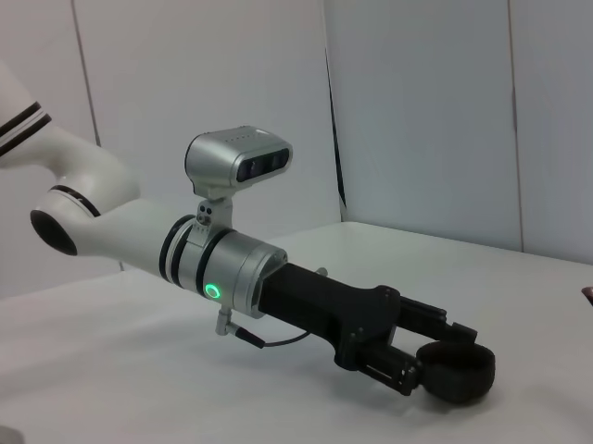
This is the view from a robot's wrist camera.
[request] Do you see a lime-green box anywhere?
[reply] no
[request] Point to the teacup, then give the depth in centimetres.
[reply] (x=454, y=372), 36.4 centimetres
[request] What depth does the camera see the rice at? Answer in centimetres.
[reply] no rice in this image
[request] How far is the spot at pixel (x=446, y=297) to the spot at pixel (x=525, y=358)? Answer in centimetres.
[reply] 15.6 centimetres
